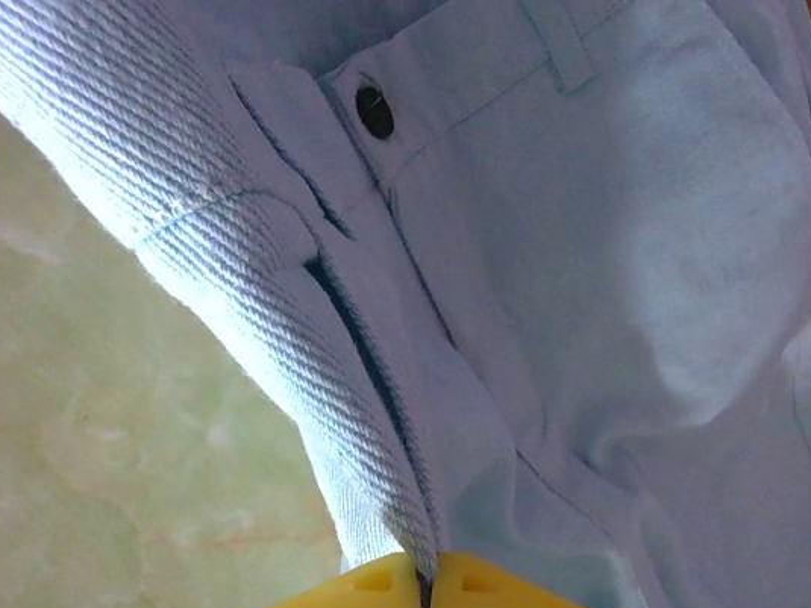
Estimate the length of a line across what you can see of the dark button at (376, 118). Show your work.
Physical size ≈ 1.9 cm
Opposite edges: (362, 88), (386, 137)
Size in the image = sqrt((386 - 362)^2 + (137 - 88)^2) = 55 px
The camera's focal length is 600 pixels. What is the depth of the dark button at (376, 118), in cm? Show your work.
Distance = focal length * physical size / size in the image = 600 * 1.9 / 55 = 20.7 cm
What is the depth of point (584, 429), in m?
0.28
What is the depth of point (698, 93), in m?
0.24
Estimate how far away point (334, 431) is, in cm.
9.0
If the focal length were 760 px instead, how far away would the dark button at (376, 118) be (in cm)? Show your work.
Distance = focal length * physical size / size in the image = 760 * 1.9 / 55 = 26.3 cm
